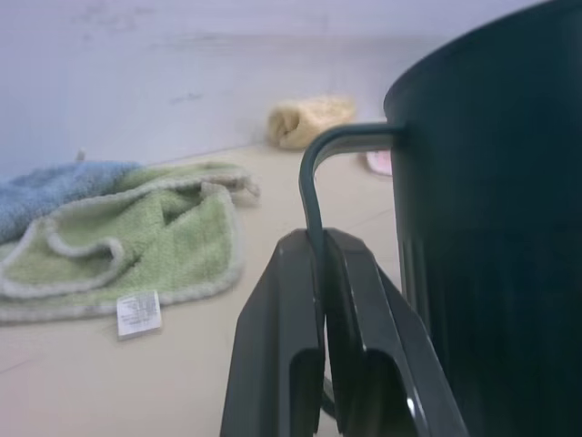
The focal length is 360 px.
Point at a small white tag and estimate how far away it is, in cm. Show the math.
Position in the image: (139, 313)
Edges: (117, 317), (160, 311)
Apparent span = √((160 - 117)² + (317 - 311)²) = 43 px
Real span ≈ 2.5 cm
Distance from the camera = focal length · real span / apparent span = 360 · 2.5 / 43 = 20.9 cm
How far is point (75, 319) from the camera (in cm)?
21.7
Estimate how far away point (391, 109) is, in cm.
10.6
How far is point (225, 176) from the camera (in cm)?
35.8
